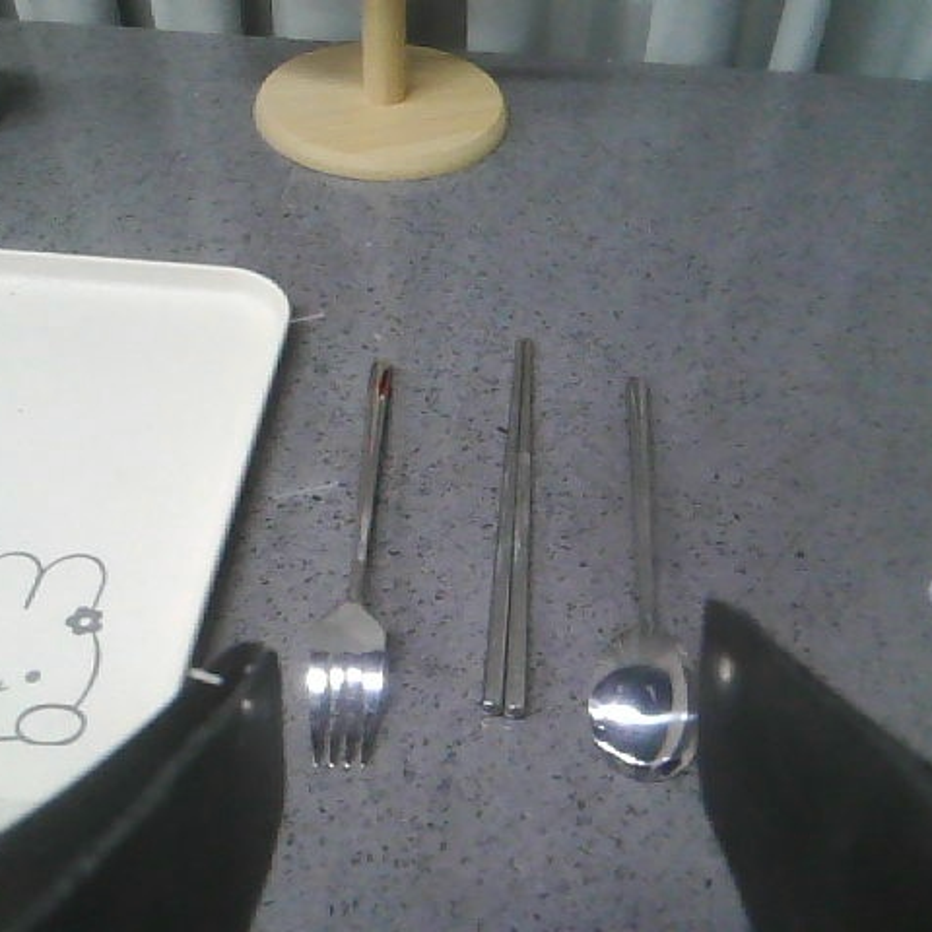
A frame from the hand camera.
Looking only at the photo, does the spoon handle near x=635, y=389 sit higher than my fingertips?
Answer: Yes.
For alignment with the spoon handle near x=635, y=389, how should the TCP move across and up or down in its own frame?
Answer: 64 millimeters right, then 54 millimeters down.
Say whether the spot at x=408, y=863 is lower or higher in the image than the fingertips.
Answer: Lower.
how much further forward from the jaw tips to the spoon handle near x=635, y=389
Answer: 303 millimeters.
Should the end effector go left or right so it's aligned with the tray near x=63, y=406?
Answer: Left.
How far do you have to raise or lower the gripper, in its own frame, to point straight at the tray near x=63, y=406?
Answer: 53 millimeters down.
